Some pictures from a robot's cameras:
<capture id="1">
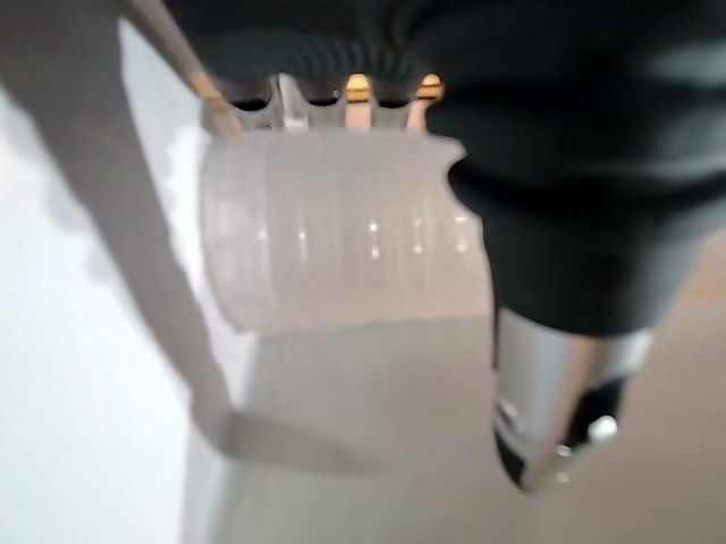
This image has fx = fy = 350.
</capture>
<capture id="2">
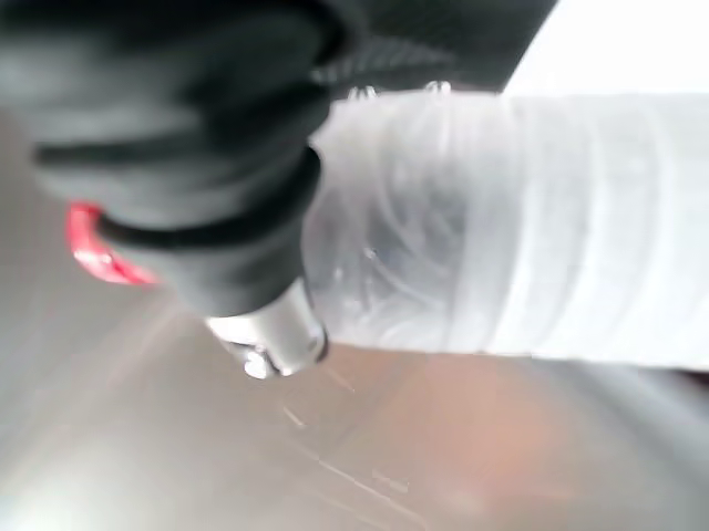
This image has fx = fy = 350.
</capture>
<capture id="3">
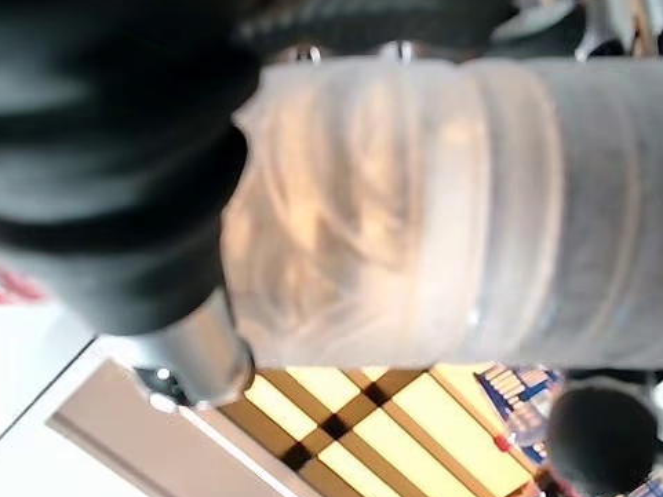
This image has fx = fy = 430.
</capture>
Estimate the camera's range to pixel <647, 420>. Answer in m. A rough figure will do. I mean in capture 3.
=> roughly 0.19 metres
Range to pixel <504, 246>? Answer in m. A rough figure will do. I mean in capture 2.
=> roughly 0.09 metres
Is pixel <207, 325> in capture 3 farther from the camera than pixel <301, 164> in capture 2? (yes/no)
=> yes
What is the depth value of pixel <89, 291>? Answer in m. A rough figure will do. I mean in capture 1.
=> roughly 0.07 metres
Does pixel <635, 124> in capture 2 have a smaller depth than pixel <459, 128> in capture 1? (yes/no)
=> no
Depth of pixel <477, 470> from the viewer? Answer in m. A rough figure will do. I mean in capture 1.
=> roughly 0.11 metres
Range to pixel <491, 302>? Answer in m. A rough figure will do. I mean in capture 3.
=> roughly 0.11 metres
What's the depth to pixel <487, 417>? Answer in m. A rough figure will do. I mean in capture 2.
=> roughly 0.26 metres
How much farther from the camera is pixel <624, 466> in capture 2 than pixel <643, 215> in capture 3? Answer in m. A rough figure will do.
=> 0.11 metres
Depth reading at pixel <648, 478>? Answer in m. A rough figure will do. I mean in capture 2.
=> roughly 0.21 metres
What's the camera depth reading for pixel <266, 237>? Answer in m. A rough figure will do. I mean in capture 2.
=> roughly 0.07 metres
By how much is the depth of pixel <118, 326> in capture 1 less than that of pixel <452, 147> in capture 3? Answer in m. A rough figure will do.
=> 0.03 metres
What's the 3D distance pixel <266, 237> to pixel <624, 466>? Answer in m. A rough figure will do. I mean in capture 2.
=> roughly 0.27 metres
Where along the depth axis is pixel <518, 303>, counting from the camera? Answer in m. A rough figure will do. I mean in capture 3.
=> roughly 0.11 metres
